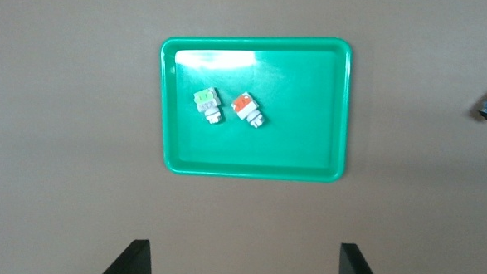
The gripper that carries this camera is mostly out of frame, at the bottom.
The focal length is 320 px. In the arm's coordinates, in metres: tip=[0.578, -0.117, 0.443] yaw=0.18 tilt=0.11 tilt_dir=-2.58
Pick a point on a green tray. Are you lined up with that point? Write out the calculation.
Green tray: pixel (288, 145)
Spot straight below the gripper: (285, 142)
Offset right in the image ≈ 0.005 m
Offset up in the image ≈ -0.006 m
Image right, in the arm's axes = (cos(yaw), sin(yaw)) = (cos(0.18), sin(0.18)) = (0.984, 0.179)
Image up, in the arm's axes = (-sin(yaw), cos(yaw)) = (-0.179, 0.984)
Move = offset right × image right + offset up × image up = 0.005 × (0.984, 0.179) + (-0.006) × (-0.179, 0.984) = (0.006, -0.005) m
New position = tip + move = (0.578, -0.117) + (0.006, -0.005) = (0.584, -0.122) m
Distance to move = √(0.006² + (-0.005)²) = 0.008 m
Lined up (within 0.02 m)? 0.008 < 0.02, so yes
